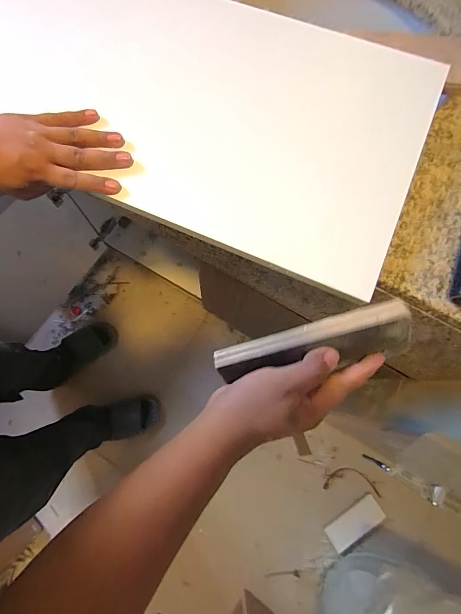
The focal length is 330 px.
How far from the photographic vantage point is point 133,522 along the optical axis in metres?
0.26

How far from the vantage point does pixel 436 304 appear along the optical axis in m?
0.36

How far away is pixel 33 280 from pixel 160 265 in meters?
0.41

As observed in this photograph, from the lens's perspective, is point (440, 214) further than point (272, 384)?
Yes

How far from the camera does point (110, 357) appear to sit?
3.848 ft

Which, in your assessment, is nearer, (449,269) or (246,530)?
(449,269)

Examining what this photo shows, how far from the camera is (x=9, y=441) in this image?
0.62m

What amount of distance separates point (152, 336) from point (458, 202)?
1.02 metres

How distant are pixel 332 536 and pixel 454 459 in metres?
0.83

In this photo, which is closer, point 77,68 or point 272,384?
point 272,384

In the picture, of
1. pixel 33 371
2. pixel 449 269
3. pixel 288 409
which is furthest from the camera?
pixel 33 371

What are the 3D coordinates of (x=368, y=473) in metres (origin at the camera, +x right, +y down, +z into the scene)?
(0.422, 0.509, 1.149)

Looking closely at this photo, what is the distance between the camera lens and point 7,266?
0.80 m

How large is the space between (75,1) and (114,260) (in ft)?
2.91

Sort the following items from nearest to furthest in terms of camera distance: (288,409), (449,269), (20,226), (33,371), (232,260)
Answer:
(288,409)
(449,269)
(232,260)
(20,226)
(33,371)

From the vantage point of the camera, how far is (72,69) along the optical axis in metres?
0.54

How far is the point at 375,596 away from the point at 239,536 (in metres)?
0.45

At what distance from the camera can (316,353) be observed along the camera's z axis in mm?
304

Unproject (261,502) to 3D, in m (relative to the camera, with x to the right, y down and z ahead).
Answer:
(0.088, 0.622, 1.166)

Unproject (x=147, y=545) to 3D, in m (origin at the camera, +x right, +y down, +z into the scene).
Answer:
(-0.063, 0.168, 0.253)

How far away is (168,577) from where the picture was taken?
3.587 feet

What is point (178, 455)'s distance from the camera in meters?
0.29

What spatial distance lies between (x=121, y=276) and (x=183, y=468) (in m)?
1.07
